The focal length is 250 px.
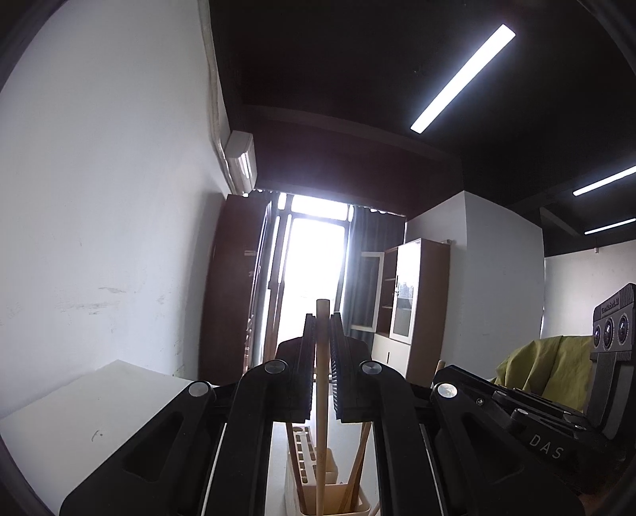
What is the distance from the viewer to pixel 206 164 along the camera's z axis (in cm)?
155.3

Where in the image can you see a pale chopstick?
(321, 417)

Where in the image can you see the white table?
(99,401)

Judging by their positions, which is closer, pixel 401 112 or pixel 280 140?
pixel 401 112

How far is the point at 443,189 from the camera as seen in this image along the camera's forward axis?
269.3 centimetres

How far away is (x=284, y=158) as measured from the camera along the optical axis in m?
2.836

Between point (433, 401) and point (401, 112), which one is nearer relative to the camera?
point (433, 401)

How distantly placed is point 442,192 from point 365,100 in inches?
58.47

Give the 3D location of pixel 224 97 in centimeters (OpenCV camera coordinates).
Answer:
(-74.9, -126.2, 144.7)

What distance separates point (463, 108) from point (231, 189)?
255.2cm

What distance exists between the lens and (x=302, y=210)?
11.693 ft

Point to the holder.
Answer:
(291, 491)

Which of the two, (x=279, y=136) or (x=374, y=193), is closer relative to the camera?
(x=279, y=136)

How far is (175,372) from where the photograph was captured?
1399mm

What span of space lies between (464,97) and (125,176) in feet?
8.476

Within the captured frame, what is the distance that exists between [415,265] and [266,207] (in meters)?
1.594

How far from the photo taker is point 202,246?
1.862 metres

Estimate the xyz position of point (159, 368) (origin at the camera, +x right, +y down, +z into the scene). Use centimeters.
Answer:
(-99.3, 64.6, 113.8)

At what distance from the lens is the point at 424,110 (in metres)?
1.349

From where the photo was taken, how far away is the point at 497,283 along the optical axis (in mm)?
2146
